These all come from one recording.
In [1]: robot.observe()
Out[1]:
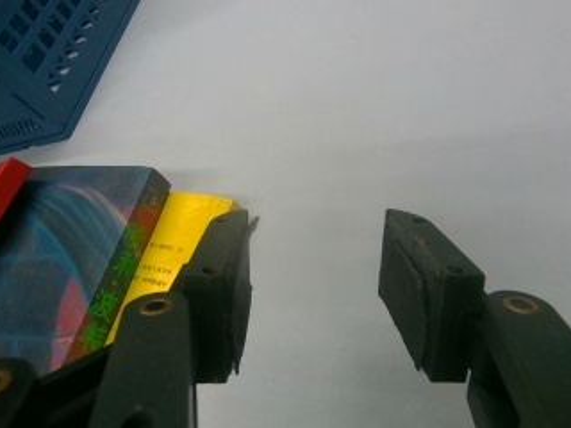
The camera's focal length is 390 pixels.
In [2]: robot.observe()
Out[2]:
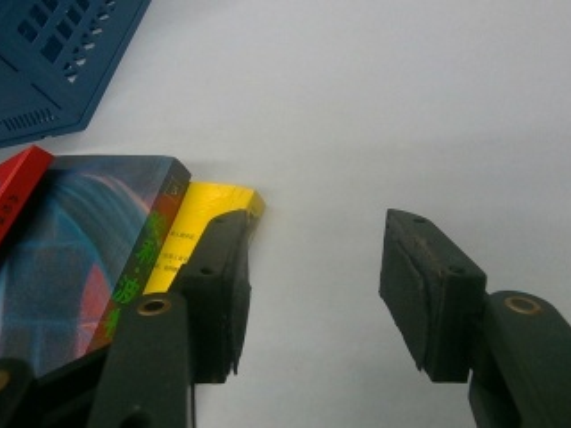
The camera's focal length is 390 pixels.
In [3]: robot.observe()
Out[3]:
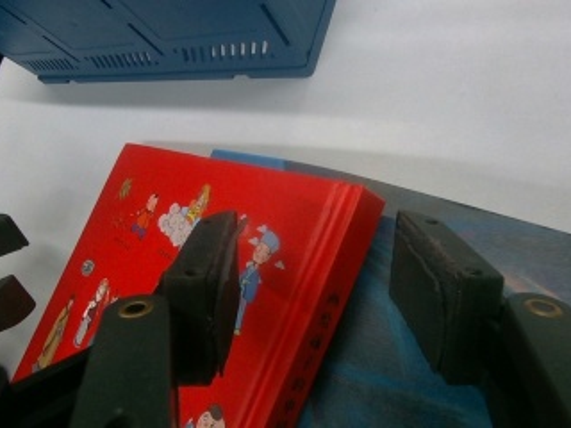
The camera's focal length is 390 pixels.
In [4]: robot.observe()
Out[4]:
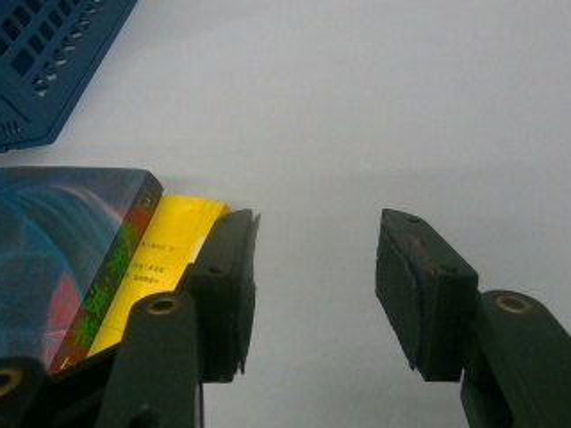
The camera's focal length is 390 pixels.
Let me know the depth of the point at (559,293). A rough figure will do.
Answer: 0.14 m, roughly.
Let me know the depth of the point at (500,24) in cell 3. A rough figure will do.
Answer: 0.16 m, roughly.
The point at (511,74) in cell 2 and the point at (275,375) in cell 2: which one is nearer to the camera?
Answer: The closer one is the point at (275,375) in cell 2.
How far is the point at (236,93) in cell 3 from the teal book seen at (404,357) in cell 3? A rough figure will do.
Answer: Best guess: 0.16 m.
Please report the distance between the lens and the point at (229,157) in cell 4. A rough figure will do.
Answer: It's about 0.23 m away.
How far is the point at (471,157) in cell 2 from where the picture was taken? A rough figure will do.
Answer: 0.17 m.
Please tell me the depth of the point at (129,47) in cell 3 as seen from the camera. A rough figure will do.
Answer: Close to 0.22 m.
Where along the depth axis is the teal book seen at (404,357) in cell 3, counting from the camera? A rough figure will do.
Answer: I'd say 0.10 m.
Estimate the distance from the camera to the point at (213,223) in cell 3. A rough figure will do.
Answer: Depth: 0.09 m.
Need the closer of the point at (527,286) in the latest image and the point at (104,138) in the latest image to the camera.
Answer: The closer one is the point at (527,286) in the latest image.
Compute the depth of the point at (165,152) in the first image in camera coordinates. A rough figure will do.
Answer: Roughly 0.24 m.
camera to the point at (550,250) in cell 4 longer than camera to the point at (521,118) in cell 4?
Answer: no
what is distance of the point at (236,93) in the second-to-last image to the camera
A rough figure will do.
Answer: I'd estimate 0.21 m.
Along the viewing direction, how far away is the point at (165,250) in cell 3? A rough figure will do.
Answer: Estimated at 0.15 m.
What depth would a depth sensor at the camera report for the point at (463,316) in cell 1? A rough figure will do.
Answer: Somewhere near 0.07 m.
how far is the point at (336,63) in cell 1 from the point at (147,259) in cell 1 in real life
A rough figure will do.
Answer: They're about 0.15 m apart.
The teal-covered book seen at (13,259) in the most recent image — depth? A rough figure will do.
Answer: Roughly 0.18 m from the viewpoint.
